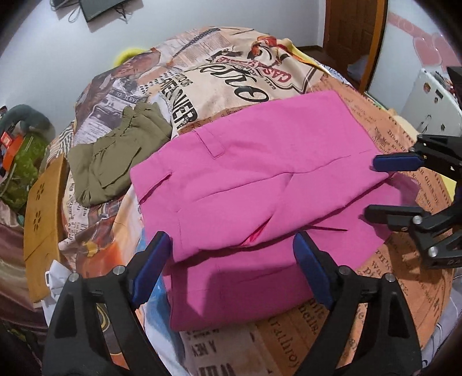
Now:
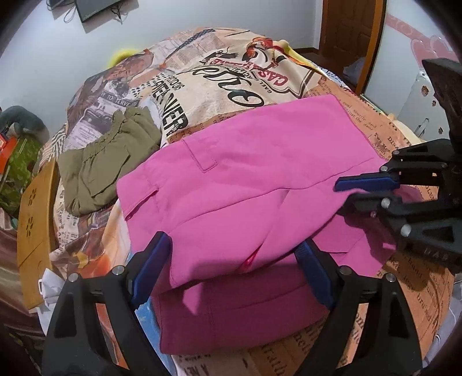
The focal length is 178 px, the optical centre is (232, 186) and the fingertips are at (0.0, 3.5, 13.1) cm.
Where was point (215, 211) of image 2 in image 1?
[224, 191]
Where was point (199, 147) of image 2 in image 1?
[209, 136]
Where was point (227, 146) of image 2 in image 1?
[235, 136]
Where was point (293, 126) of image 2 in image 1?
[296, 118]
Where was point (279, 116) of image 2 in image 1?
[284, 110]
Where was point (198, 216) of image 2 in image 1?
[208, 196]
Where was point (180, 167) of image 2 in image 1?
[192, 154]
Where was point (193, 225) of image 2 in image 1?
[204, 204]
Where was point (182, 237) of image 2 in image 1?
[192, 215]
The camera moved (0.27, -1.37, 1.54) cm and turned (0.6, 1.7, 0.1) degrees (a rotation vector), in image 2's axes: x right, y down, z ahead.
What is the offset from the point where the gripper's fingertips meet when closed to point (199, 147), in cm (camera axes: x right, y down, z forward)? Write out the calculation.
In image 1: (209, 136)
Lens distortion: small
Without the rotation = (209, 136) rotated by (-0.6, -1.7, -0.1) degrees = (204, 138)
Shift in y = 138 - 147 = -9 px, too small to triangulate
Depth by eye ~ 17.5 cm
Right of the camera = (x - centre x) * depth / focal length = (199 - 232) * 17.5 / 178 = -3.2 cm
Down from the camera = (y - centre y) * depth / focal length = (147 - 186) * 17.5 / 178 = -3.8 cm
From the fingertips = (right, down, depth) - fingertips = (-3.2, -3.8, 17.5) - (0.0, 3.5, 13.1) = (-3.2, -7.3, 4.4) cm
Between the fingers? no
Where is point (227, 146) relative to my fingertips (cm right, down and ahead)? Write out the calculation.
In image 1: (235, 136)
Lens distortion: small
Without the rotation = (235, 136) rotated by (-0.6, -1.7, -0.1) degrees = (230, 138)
Shift in y = 138 - 146 = -8 px, too small to triangulate
Depth by eye ~ 17.0 cm
Right of the camera = (x - centre x) * depth / focal length = (227 - 232) * 17.0 / 178 = -0.5 cm
Down from the camera = (y - centre y) * depth / focal length = (146 - 186) * 17.0 / 178 = -3.8 cm
From the fingertips = (right, down, depth) - fingertips = (-0.5, -3.8, 17.0) - (0.0, 3.5, 13.1) = (-0.5, -7.3, 3.9) cm
Between the fingers? no
